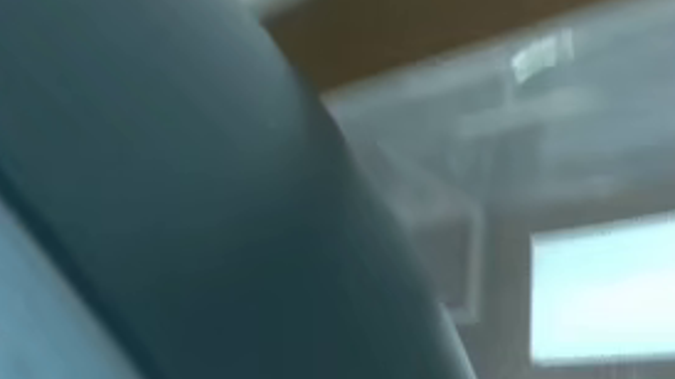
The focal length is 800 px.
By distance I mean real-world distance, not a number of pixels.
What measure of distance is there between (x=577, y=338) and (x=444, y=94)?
204 millimetres

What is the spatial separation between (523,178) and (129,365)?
44.1 centimetres

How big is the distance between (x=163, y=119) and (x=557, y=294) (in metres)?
0.400

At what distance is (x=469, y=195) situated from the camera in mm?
504

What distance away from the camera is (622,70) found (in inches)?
17.54

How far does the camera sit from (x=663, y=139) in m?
0.411

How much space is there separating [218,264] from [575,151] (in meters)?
0.421

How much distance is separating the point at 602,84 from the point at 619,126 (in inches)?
1.22

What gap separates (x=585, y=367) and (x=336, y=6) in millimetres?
384

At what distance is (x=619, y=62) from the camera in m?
0.448

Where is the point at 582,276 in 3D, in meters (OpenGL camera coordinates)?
(0.135, -0.048, -0.424)

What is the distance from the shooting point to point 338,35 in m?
0.662

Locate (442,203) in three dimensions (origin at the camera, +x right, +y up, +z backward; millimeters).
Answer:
(69, -9, -519)

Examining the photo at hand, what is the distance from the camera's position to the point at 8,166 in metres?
0.053

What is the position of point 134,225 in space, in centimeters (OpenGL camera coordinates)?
(-1.3, -0.3, -5.6)

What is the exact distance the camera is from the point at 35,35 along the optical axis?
0.192 feet

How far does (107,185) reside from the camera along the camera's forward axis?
0.056 meters

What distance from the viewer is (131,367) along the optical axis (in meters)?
0.052
